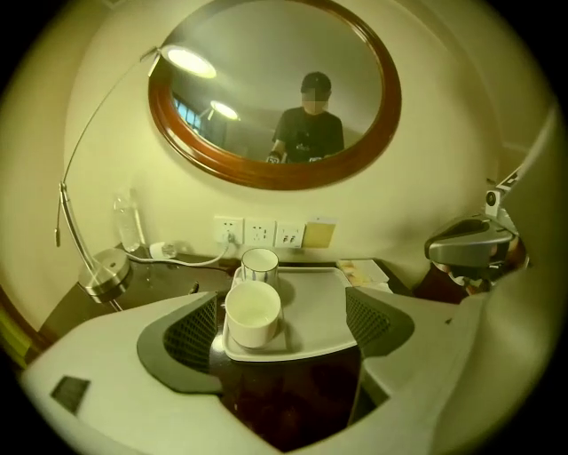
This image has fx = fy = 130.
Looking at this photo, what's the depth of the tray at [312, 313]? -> From the viewpoint of this photo, the tray at [312, 313] is 26.8 centimeters away.
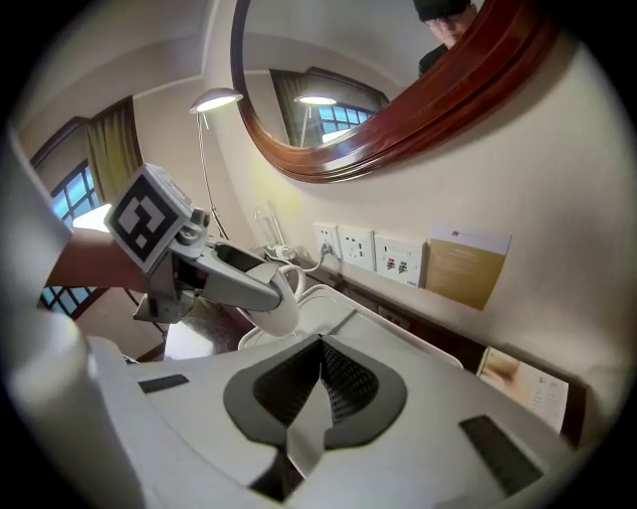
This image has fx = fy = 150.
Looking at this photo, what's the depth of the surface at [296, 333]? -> From the viewpoint of this photo, the surface at [296, 333] is 25.7 centimeters away.
